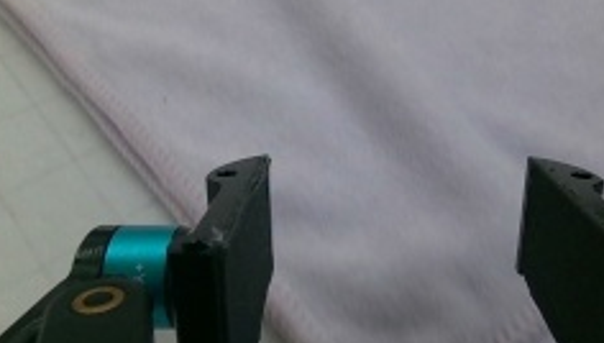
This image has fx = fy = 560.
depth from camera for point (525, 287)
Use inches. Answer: 5.4
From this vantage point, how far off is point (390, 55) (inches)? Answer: 7.4
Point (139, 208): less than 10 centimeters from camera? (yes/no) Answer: no
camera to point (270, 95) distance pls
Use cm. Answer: 17.2
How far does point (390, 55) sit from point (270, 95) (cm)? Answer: 4.6
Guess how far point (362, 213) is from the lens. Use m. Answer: 0.148
